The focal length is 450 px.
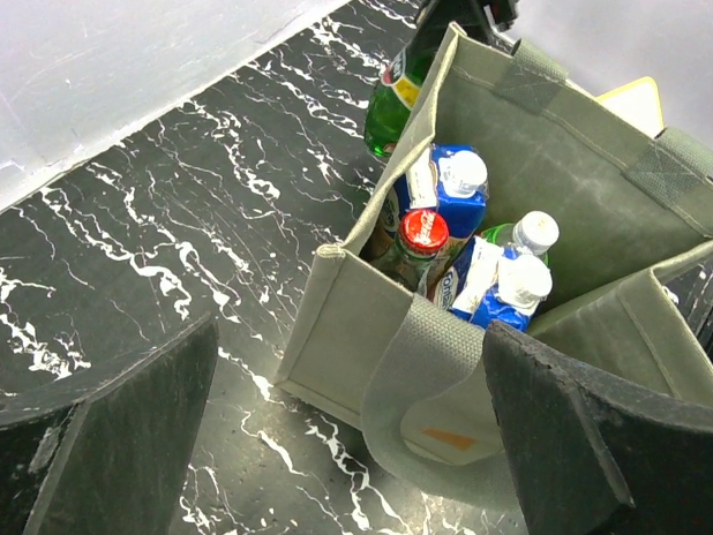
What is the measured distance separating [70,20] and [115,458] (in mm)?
532

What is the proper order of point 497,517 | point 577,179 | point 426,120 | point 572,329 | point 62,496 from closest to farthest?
point 62,496 < point 426,120 < point 572,329 < point 577,179 < point 497,517

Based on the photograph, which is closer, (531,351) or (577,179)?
(531,351)

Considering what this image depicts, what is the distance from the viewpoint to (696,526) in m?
0.06

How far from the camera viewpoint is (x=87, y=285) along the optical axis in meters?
0.49

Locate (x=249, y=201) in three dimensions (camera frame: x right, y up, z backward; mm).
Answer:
(-134, 84, -570)

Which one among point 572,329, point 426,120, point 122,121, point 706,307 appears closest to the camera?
point 426,120

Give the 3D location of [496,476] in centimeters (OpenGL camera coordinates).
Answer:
(9.2, -13.7, -29.4)

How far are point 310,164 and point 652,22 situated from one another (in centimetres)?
57.7

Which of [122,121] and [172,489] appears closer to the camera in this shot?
[172,489]

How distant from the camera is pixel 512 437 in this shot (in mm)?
120

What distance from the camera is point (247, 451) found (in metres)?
0.44

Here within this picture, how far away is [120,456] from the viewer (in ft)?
0.29

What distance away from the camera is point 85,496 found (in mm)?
77

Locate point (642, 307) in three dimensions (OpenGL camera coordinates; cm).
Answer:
(16.9, -2.4, -26.7)

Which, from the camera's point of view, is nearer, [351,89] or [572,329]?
[572,329]

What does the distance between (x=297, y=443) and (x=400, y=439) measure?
169 mm

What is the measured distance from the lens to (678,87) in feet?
2.38

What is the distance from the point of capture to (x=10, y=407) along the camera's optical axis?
0.07 meters

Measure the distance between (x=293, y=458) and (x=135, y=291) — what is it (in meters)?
0.25

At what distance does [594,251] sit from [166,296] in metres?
0.43

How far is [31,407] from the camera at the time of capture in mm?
74
